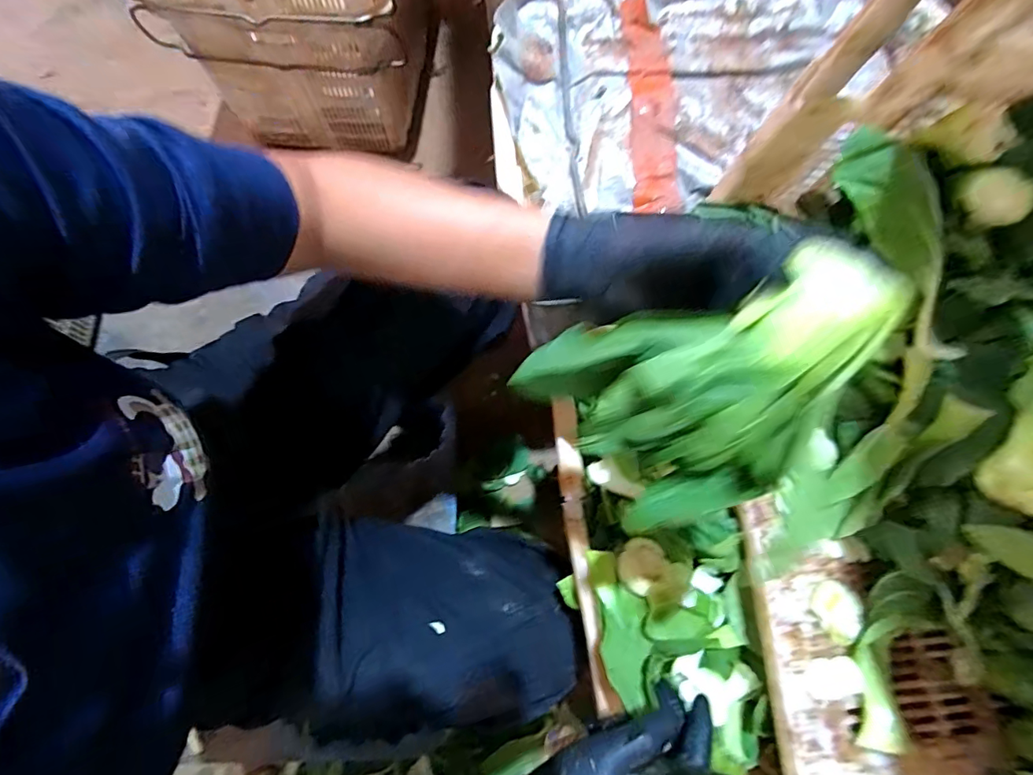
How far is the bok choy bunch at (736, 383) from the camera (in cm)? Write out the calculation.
Edge pixels: (525, 396), (883, 265)
Real size: about 21.3 cm
Size in pixels = sqrt((883 - 525)^2 + (396 - 265)^2) = 381 px
Focal length: about 480 px
Distance = focal length * real size / size in pixels = 480 * 21.3 / 381 = 26.8 cm
